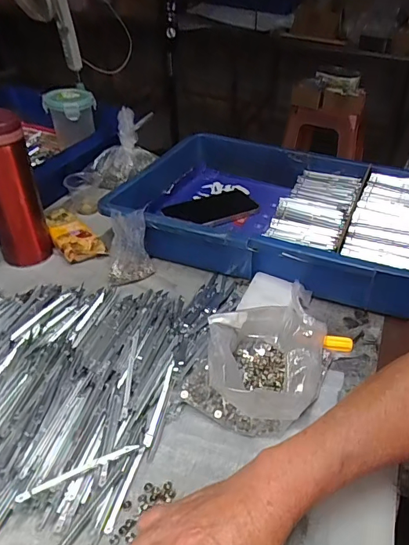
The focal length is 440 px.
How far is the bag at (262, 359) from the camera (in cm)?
42.9
